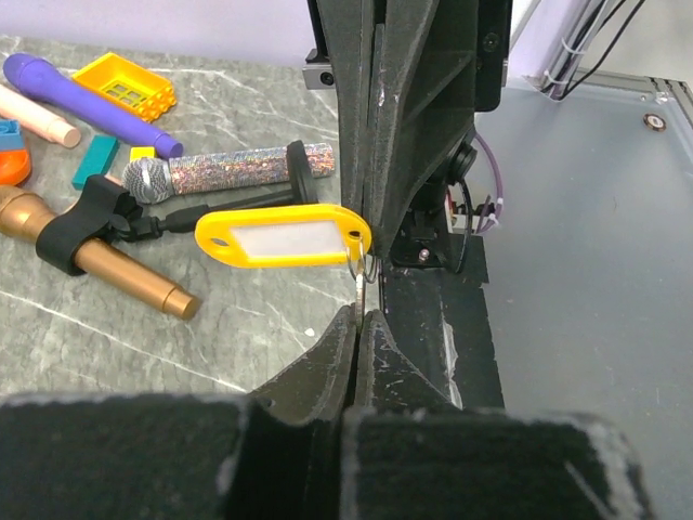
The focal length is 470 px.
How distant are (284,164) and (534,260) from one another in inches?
12.59

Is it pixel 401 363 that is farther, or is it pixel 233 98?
pixel 233 98

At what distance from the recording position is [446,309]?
0.502 meters

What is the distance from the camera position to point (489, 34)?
155 millimetres

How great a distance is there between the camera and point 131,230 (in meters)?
0.465

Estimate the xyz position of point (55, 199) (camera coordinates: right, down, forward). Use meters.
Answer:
(-0.315, -0.065, 0.533)

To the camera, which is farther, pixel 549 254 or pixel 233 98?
pixel 233 98

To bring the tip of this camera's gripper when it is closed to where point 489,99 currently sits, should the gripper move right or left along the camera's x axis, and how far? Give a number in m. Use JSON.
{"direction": "right", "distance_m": 0.048}

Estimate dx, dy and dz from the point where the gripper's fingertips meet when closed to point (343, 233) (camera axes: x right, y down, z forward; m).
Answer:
(-0.006, -0.025, -0.025)

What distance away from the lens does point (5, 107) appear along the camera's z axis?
1.847ft

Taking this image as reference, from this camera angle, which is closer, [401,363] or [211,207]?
[401,363]

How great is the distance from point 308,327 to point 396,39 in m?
0.385

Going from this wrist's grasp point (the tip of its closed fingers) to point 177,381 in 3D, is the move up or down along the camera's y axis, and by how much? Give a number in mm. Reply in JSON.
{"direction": "down", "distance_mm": 93}

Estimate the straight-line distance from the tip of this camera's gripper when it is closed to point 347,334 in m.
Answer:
0.032

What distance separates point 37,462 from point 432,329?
471 mm

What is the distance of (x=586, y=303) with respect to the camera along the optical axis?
52.5cm

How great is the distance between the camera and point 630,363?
1.605 feet

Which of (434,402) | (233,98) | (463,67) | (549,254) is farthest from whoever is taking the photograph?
(233,98)

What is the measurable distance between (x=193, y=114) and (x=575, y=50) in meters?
0.559

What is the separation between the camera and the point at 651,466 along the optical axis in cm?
43.1

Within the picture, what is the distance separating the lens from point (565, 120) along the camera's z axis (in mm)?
704

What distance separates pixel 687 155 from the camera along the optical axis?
27.48 inches

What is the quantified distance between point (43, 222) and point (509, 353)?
483mm

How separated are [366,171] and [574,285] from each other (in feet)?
1.623

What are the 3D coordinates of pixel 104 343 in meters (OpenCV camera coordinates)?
(-0.224, 0.078, 0.452)

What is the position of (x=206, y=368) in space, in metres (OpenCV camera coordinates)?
(-0.130, 0.102, 0.449)

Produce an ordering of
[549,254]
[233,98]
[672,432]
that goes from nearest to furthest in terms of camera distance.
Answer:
[672,432]
[549,254]
[233,98]
